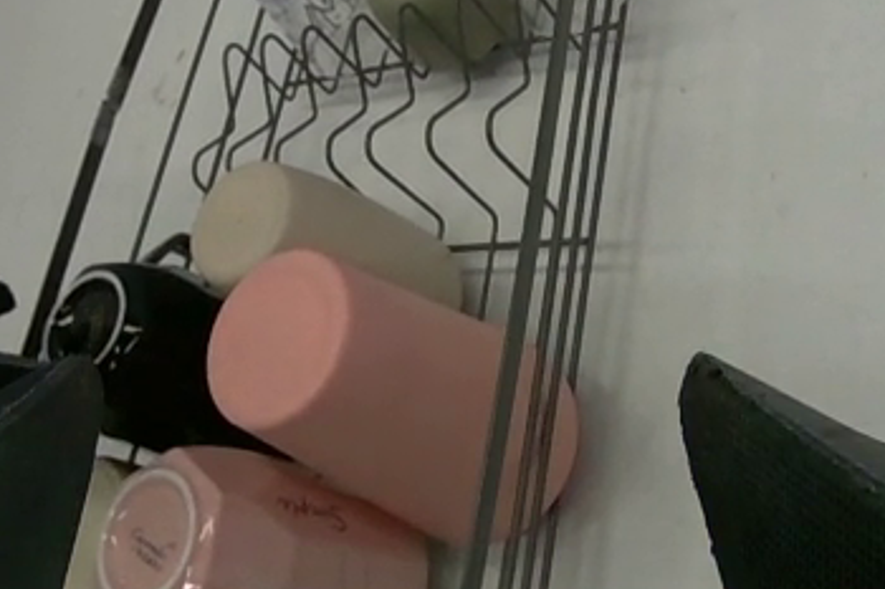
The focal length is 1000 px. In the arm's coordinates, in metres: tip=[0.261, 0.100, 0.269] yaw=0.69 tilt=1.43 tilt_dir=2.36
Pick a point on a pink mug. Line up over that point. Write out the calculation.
Pink mug: at (249, 570)
Going straight down, the gripper lands at: (826, 585)
Error right in the image: about -0.152 m
Error up in the image: about 0.002 m
Image right, in the arm's axes = (cos(yaw), sin(yaw)) = (cos(0.69), sin(0.69)) = (0.771, 0.637)
Image up, in the arm's axes = (-sin(yaw), cos(yaw)) = (-0.637, 0.771)
Move = error right * image right + error up * image up = -0.152 * (0.771, 0.637) + 0.002 * (-0.637, 0.771) = (-0.118, -0.095) m
New position = tip + move = (0.261, 0.100) + (-0.118, -0.095) = (0.143, 0.005) m
Distance to move = sqrt((-0.118)^2 + (-0.095)^2) = 0.151 m
Already lined up (within 0.02 m)? 0.151 >= 0.02, so no
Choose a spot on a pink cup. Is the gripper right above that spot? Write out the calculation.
Pink cup: at (342, 367)
Going straight down, the gripper lands at: (826, 585)
Error right in the image: about -0.093 m
Error up in the image: about 0.051 m
Image right, in the arm's axes = (cos(yaw), sin(yaw)) = (cos(0.69), sin(0.69)) = (0.771, 0.637)
Image up, in the arm's axes = (-sin(yaw), cos(yaw)) = (-0.637, 0.771)
Move = error right * image right + error up * image up = -0.093 * (0.771, 0.637) + 0.051 * (-0.637, 0.771) = (-0.104, -0.020) m
New position = tip + move = (0.261, 0.100) + (-0.104, -0.020) = (0.157, 0.080) m
Distance to move = sqrt((-0.104)^2 + (-0.020)^2) = 0.106 m
Lined up (within 0.02 m)? 0.106 >= 0.02, so no
